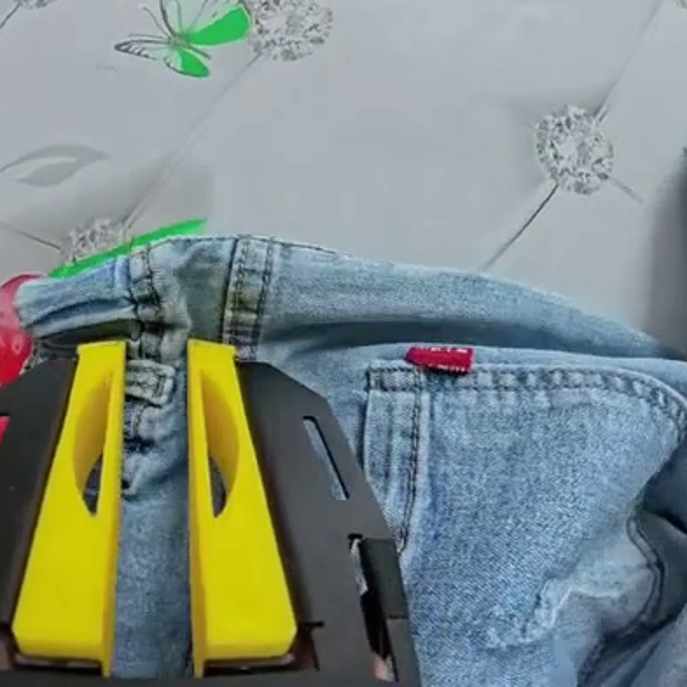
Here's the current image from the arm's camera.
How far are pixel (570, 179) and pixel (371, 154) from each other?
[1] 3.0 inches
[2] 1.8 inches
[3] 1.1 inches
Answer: 1
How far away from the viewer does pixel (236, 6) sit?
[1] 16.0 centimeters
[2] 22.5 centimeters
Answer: 1
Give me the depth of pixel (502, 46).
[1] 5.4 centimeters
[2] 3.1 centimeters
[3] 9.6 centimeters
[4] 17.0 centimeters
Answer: 4
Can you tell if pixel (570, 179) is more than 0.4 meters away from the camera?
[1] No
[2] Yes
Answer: 1
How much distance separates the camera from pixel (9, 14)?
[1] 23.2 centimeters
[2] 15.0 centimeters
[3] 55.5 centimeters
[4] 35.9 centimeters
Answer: 2
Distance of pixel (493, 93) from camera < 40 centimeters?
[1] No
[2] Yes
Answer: 2
